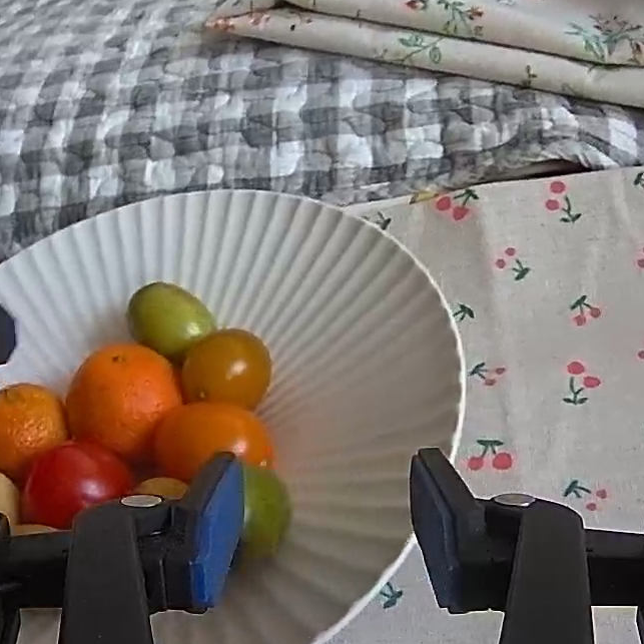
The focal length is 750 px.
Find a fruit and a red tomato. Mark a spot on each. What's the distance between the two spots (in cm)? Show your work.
Fruit: pixel (223, 367), depth ≈ 23.6 cm
Red tomato: pixel (73, 475), depth ≈ 20.8 cm
Offset in the image plane ≈ 5.2 cm
Depth offset = 23.6 − 20.8 = 2.8 cm
Straight-line distance = √(offset in the image plane² + depth offset²) = √(5.2² + 2.8²) = 5.9 cm
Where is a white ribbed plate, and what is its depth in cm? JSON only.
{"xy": [368, 385], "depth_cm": 22.7}
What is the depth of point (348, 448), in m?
0.22
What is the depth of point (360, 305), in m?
0.25
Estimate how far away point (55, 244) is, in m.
0.30
